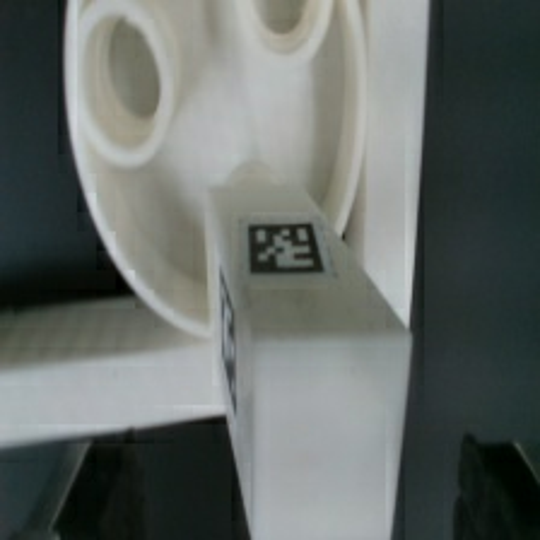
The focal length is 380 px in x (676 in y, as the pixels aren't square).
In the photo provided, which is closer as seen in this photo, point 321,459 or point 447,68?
point 321,459

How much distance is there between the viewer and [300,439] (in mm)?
89

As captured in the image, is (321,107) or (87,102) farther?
(321,107)

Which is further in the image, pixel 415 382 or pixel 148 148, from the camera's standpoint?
pixel 415 382

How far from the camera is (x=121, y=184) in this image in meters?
0.15

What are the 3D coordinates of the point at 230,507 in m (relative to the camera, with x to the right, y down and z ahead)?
(-0.024, 0.075, 0.212)

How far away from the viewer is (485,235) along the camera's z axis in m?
0.19

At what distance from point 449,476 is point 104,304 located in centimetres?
19.4

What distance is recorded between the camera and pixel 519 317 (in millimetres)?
198

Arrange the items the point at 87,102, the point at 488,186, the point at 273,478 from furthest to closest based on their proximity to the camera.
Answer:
the point at 488,186, the point at 87,102, the point at 273,478

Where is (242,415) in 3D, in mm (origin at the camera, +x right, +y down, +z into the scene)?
(-8, 22, 100)

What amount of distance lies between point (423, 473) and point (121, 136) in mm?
187

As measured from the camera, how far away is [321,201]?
0.537ft

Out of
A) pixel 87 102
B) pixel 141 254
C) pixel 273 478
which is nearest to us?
pixel 273 478

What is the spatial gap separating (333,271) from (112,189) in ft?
0.30

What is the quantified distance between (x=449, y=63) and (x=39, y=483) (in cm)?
22.8

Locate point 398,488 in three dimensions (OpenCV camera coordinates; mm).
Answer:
(72, 72, 220)

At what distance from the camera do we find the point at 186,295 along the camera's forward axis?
157 millimetres

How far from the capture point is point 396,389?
8.8cm

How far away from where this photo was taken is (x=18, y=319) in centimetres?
17.1

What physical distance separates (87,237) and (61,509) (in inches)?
4.53

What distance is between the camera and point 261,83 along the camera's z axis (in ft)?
0.50

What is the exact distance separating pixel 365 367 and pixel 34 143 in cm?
14.5
